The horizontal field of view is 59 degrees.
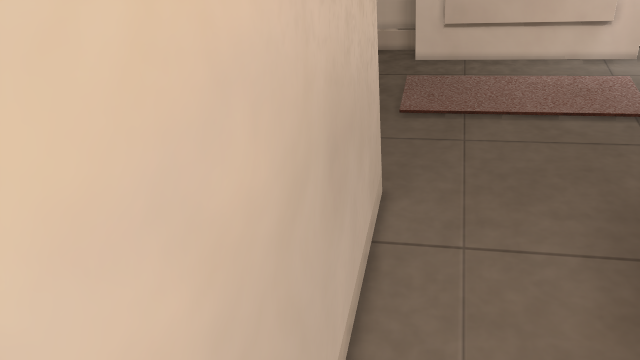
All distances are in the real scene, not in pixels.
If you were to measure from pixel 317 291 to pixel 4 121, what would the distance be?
709 millimetres

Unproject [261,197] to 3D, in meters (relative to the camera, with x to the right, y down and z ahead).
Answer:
(-0.065, 0.019, 0.625)

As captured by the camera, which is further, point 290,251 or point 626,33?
point 626,33

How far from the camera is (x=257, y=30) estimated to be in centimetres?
58.8

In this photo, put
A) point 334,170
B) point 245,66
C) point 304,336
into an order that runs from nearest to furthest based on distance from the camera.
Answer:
1. point 245,66
2. point 304,336
3. point 334,170

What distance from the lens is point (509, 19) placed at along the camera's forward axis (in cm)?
246.4

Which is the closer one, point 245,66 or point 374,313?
point 245,66

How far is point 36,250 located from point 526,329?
1181 mm

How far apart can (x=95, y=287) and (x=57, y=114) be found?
10.6 cm

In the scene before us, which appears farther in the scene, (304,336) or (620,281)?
(620,281)

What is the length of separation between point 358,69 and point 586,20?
1.64 m

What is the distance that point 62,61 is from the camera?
11.72 inches

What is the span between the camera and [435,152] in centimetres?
193.9

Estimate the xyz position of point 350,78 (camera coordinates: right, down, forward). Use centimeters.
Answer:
(6.1, -20.4, 113.1)

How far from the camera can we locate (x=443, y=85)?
2.36 meters

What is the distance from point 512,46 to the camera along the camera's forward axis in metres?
2.55

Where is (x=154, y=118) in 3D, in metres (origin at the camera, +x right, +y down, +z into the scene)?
(-0.116, -0.043, 0.392)

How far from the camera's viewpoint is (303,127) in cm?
78.8

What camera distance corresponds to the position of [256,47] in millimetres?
587

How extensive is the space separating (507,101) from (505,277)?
995 millimetres

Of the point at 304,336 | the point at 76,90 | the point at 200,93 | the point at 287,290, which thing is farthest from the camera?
the point at 304,336

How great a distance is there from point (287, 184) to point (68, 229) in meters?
0.43

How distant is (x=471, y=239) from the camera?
5.026 feet
